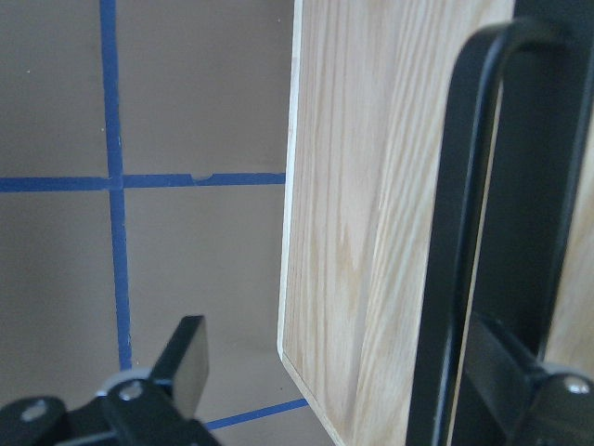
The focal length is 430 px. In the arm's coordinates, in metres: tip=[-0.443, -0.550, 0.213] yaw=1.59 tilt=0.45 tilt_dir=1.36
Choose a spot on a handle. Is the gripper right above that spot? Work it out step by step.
Handle: at (479, 69)
Where the gripper would land: (210, 199)
Error right in the picture ≈ 0.027 m
Error up in the picture ≈ 0.088 m
Picture right, in the arm's axes = (cos(yaw), sin(yaw)) = (cos(1.59), sin(1.59)) = (-0.019, 1.000)
Picture up, in the arm's axes = (-sin(yaw), cos(yaw)) = (-1.000, -0.019)
Move = error right * picture right + error up * picture up = 0.027 * (-0.019, 1.000) + 0.088 * (-1.000, -0.019) = (-0.089, 0.025) m
New position = tip + move = (-0.443, -0.550) + (-0.089, 0.025) = (-0.532, -0.525) m
Length of the move = sqrt((-0.089)^2 + 0.025^2) = 0.092 m
Lined up (within 0.02 m)? 0.092 >= 0.02, so no
